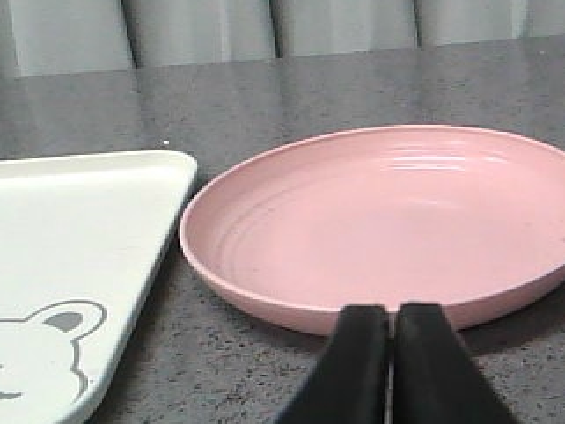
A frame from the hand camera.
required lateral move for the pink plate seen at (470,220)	right
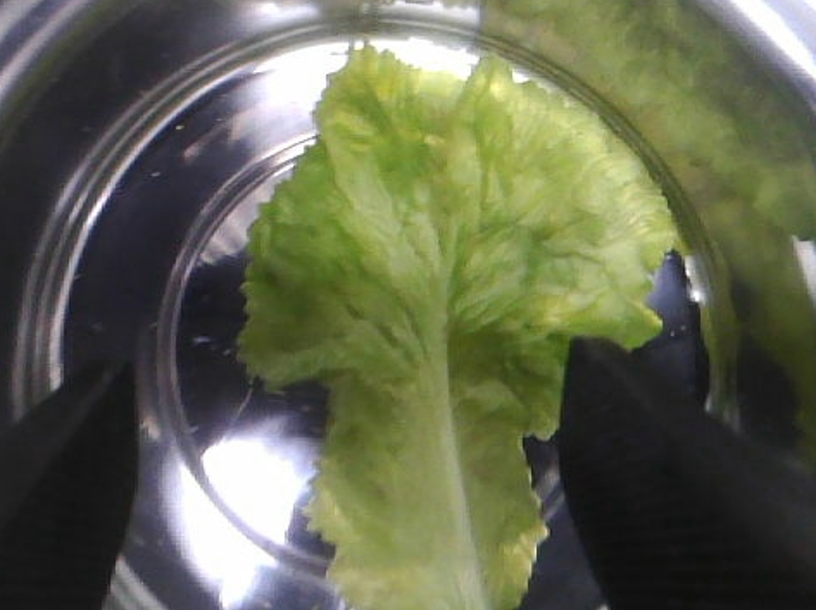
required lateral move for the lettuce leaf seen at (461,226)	right
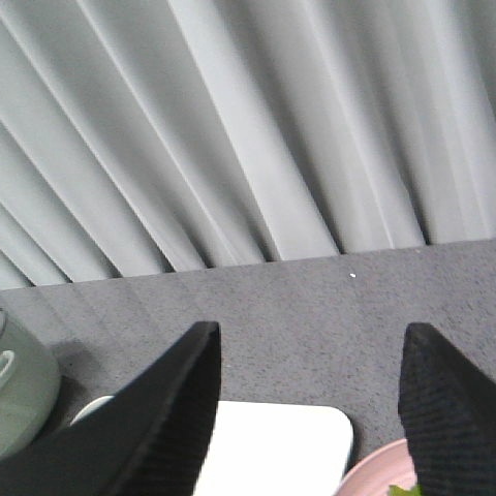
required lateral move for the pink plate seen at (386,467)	right
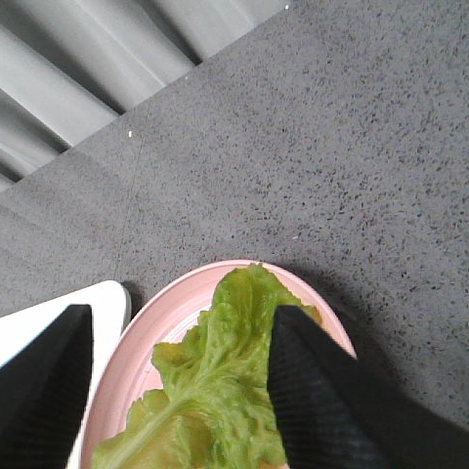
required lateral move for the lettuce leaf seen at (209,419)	right
